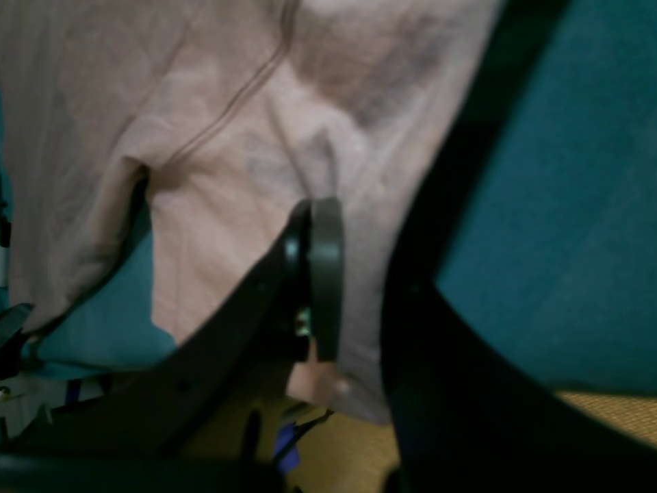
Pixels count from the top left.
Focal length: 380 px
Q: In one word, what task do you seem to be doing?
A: Folding
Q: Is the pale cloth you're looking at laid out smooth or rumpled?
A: It is rumpled, with creases and folds in it.
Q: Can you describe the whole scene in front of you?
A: A pale pinkish-grey piece of fabric with a visible seam lies across a teal surface, with part of it hanging over the edge. My dark gripper is in the foreground, blurred and close to the cloth. Below the edge there is a tan area with some dark and blue items on it.
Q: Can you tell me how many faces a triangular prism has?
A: A triangular prism has five faces.
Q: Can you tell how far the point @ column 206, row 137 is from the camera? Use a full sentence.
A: By my estimate, the point @ column 206, row 137 is 15.8 cm from the camera.
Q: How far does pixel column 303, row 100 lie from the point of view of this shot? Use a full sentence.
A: Pixel column 303, row 100 sits 11.9 cm from the camera.
